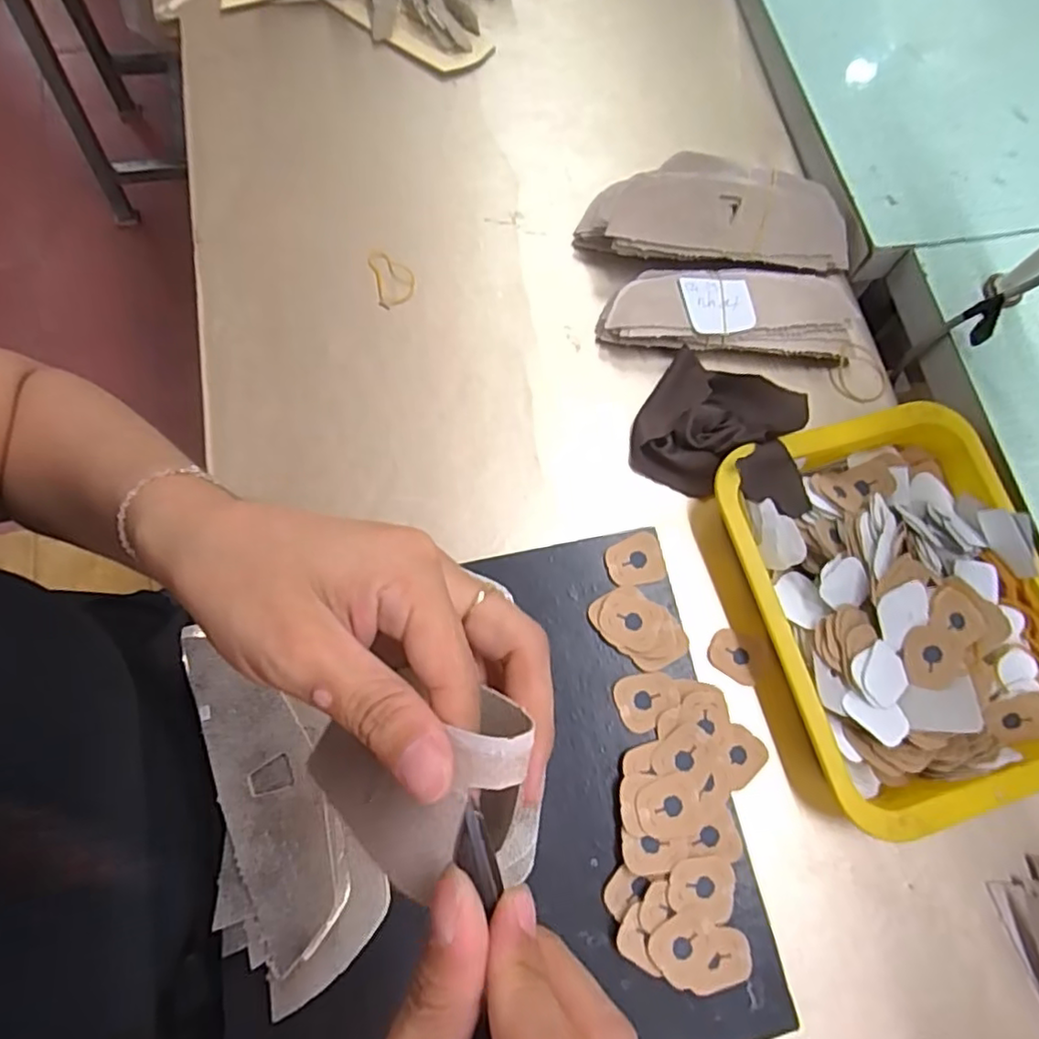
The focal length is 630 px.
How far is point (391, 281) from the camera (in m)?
0.50
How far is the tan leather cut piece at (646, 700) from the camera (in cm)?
39.3
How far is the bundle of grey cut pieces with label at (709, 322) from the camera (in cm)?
49.0
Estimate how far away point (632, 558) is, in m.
0.42
